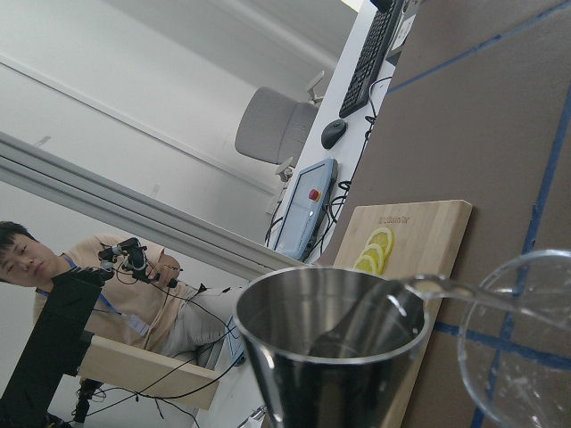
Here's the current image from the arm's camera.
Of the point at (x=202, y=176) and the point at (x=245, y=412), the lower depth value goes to the point at (x=245, y=412).
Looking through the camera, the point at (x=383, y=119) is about 0.77 m away.
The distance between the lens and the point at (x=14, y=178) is 0.57 m.
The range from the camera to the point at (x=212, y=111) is 2.69 m.
